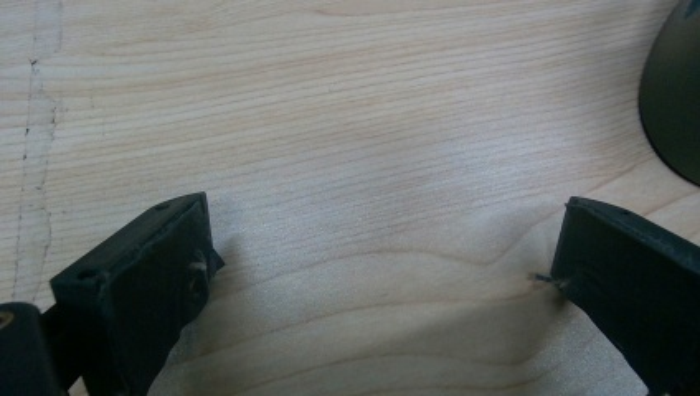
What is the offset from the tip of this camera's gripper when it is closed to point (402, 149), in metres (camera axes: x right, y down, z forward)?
(0.007, -0.023, 0.000)

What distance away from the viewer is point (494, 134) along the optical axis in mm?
116

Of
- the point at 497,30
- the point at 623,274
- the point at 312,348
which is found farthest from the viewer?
the point at 497,30

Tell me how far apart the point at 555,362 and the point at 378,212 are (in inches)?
2.31

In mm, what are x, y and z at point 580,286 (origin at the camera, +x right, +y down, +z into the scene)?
(51, 20, 79)

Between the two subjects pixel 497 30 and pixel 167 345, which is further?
pixel 497 30

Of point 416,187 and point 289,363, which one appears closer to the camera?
point 289,363

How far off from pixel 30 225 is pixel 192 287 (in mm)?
64

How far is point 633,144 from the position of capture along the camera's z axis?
11.5 centimetres

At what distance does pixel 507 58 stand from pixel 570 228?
7.6 cm

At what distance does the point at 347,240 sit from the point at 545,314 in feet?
0.183

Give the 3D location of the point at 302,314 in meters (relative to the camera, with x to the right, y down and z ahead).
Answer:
(-0.012, 0.030, 0.093)

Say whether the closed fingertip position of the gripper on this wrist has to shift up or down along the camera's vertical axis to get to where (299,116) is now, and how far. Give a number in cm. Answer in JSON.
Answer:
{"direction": "up", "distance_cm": 3.5}

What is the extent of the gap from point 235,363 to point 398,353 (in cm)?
4.0

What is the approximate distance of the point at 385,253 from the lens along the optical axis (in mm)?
100

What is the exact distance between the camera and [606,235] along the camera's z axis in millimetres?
71

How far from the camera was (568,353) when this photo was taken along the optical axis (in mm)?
89

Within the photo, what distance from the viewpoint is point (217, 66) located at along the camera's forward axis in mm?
127

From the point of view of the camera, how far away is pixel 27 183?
0.354 feet

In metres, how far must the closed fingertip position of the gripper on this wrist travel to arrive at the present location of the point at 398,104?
0.040

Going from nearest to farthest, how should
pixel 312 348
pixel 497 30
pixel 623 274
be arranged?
pixel 623 274 → pixel 312 348 → pixel 497 30

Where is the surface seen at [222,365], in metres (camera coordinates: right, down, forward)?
(-0.032, 0.041, 0.088)

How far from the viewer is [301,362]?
88mm

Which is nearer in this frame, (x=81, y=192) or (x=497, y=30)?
(x=81, y=192)

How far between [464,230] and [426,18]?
0.283ft

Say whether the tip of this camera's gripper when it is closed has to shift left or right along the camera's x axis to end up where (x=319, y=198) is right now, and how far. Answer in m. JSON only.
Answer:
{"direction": "left", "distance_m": 0.019}

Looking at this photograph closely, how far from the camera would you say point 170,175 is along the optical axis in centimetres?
10.9
